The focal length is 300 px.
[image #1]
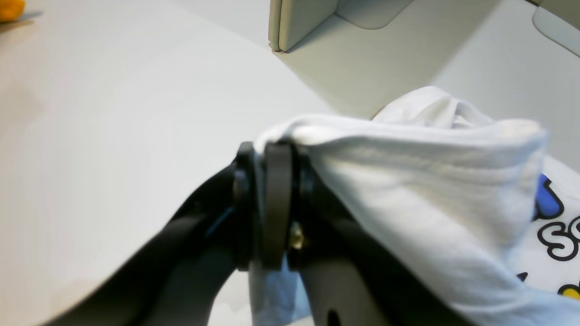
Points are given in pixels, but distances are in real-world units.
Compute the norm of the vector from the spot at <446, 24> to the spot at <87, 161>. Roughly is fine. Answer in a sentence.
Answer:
That's roughly 44 centimetres.
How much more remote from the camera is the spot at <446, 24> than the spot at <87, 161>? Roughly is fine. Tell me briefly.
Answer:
Looks like 14 centimetres.
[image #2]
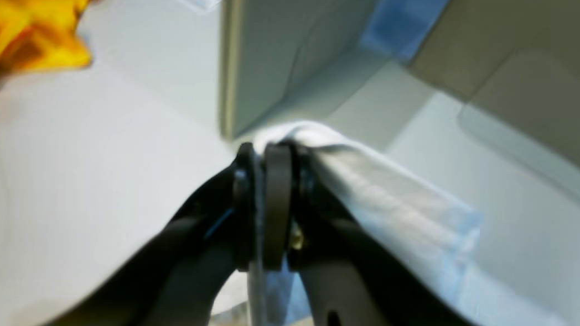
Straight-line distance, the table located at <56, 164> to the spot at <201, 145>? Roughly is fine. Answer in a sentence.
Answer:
It's about 15 centimetres.
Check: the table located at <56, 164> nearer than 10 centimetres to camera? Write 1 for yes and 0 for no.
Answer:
0
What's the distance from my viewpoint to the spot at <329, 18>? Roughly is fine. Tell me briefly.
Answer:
Close to 36 centimetres.
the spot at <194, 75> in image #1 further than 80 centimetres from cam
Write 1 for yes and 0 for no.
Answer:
0
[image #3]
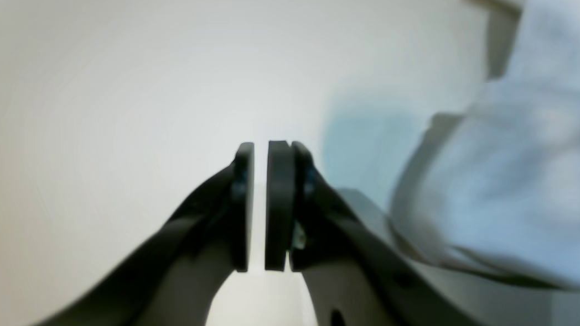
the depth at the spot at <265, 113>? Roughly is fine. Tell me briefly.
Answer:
Somewhere near 18 centimetres.
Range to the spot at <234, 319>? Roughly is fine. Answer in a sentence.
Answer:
I'd estimate 16 centimetres.
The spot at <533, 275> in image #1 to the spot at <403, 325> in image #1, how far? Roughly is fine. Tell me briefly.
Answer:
Roughly 27 centimetres.
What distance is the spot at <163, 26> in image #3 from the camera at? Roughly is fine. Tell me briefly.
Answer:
Somewhere near 20 centimetres.
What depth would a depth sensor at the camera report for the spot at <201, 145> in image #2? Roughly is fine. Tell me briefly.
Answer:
Estimated at 34 centimetres.
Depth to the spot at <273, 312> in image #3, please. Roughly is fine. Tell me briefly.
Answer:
Depth: 16 centimetres.
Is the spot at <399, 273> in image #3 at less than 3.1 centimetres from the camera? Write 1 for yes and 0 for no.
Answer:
0
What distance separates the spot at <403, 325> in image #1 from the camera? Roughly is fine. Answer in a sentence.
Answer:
Its depth is about 5 centimetres.
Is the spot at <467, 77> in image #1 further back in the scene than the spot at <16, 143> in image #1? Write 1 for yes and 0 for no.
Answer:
1
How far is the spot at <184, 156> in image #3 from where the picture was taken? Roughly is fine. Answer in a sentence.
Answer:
Its depth is about 19 centimetres.
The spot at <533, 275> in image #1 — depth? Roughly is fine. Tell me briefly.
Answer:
About 24 centimetres from the camera.
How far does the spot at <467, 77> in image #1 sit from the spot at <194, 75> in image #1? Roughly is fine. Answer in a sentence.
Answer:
It's about 31 centimetres.
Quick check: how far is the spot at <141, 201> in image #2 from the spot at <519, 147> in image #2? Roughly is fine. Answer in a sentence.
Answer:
My estimate is 47 centimetres.
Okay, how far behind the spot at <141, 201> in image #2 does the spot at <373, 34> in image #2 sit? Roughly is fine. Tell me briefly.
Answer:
Close to 21 centimetres.
